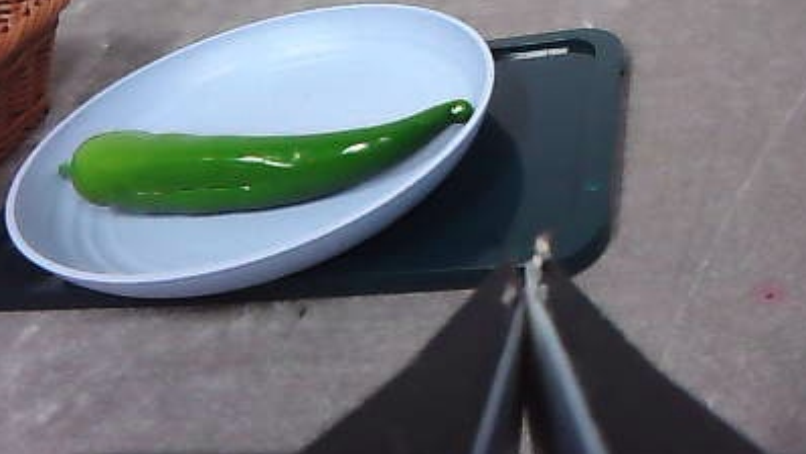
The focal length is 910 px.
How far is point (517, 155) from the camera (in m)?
0.370
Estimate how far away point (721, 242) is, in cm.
30.9
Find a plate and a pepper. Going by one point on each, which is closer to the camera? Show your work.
Plate: at (341, 67), depth ≈ 44.8 cm
Pepper: at (138, 171), depth ≈ 35.6 cm
Depths: 35.6 < 44.8
Answer: pepper
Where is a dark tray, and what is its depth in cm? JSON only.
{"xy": [539, 169], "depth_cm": 35.9}
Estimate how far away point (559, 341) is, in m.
0.102
